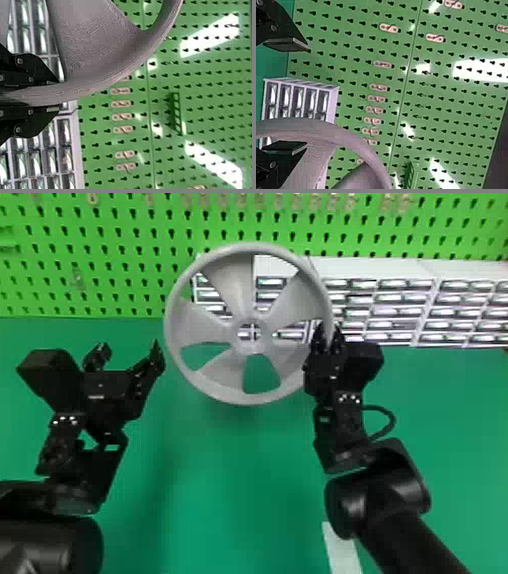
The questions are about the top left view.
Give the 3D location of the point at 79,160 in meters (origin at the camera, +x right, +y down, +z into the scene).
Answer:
(-0.157, 0.223, 0.566)

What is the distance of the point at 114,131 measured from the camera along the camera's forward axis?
2.153 feet

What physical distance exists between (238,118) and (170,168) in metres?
0.37

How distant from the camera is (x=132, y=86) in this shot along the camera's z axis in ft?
2.18

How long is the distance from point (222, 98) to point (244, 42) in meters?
0.27

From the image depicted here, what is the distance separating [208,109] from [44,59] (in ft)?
2.12

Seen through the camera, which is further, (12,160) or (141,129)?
(141,129)

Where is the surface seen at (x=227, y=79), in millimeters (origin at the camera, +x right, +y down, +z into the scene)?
(443, -67, 730)

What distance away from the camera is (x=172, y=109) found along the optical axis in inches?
26.71

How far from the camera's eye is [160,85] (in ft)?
2.24

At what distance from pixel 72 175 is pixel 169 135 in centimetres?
40.3

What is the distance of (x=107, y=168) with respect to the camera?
2.151 feet

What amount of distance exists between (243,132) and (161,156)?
0.39m

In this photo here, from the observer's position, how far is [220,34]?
0.72 metres

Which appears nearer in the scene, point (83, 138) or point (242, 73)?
point (83, 138)

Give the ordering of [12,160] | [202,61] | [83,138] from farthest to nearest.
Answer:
1. [202,61]
2. [83,138]
3. [12,160]

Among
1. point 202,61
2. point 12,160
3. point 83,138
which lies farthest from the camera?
point 202,61

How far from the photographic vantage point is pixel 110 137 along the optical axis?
2.147 ft

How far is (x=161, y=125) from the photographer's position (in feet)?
2.25

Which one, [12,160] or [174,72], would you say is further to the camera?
[174,72]

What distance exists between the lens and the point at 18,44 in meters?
0.46

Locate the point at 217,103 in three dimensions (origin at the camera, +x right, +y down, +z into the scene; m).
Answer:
(0.394, 0.039, 0.723)

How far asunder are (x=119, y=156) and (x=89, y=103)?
23.5 centimetres
